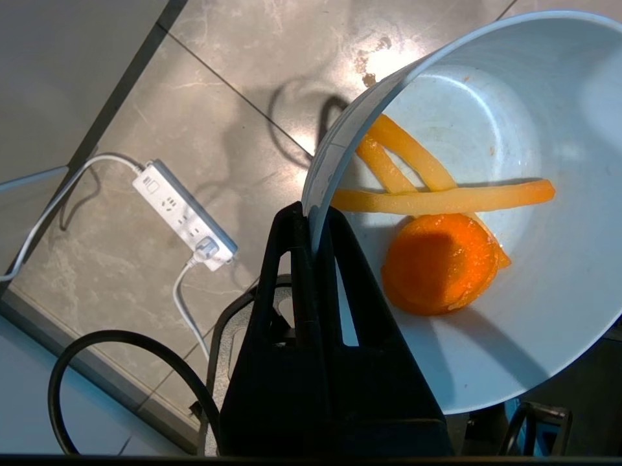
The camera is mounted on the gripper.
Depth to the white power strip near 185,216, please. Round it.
About 0.72 m.
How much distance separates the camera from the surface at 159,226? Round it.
About 0.76 m.
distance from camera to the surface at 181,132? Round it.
About 0.70 m.
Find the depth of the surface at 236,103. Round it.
About 0.68 m.
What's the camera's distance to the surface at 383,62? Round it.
About 0.65 m.
